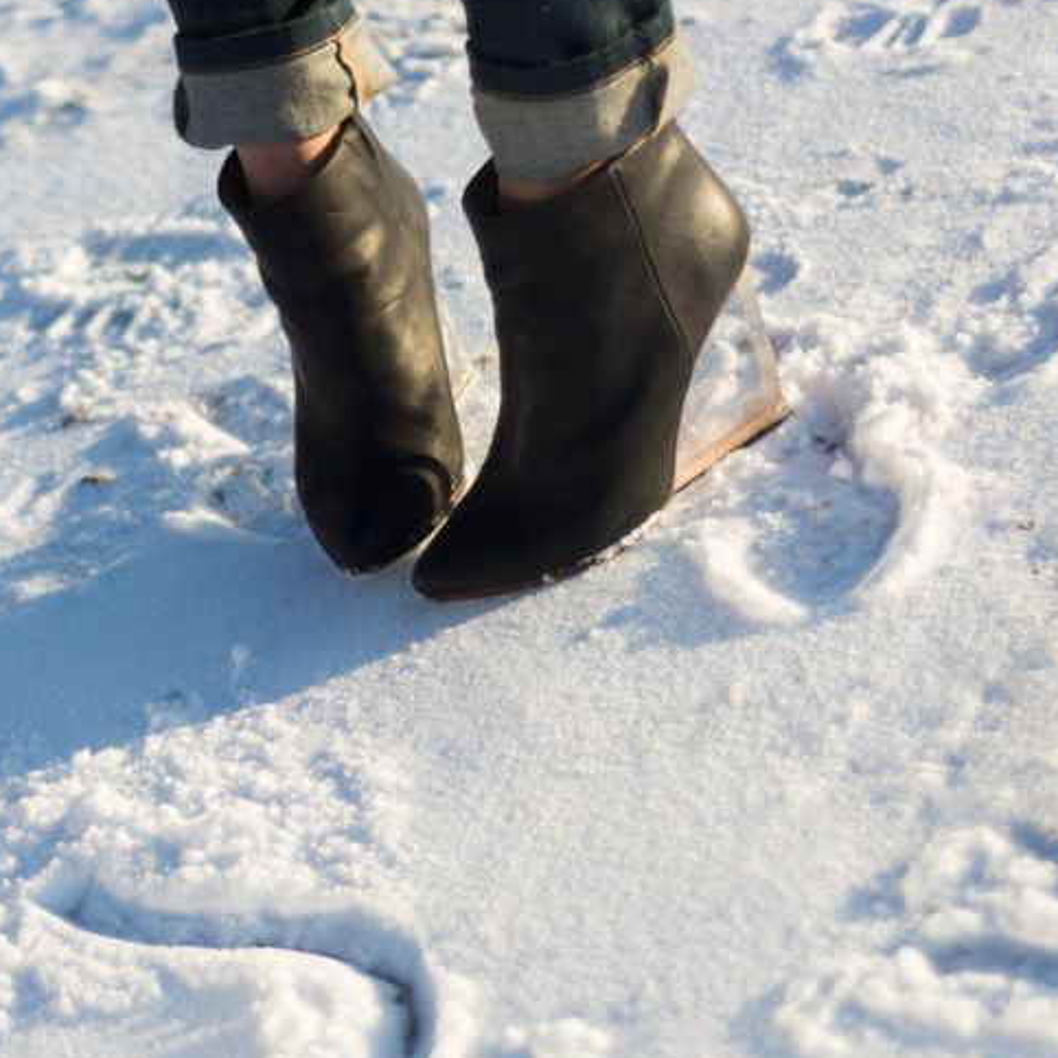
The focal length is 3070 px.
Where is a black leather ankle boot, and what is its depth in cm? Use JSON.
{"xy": [588, 362], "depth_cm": 140.5}
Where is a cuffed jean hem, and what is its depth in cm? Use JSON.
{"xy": [583, 117], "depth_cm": 132.3}
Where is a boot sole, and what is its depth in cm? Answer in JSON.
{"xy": [697, 456], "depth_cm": 150.0}
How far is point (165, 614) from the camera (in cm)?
154.7
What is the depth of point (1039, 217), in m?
1.592
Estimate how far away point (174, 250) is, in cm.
184.5
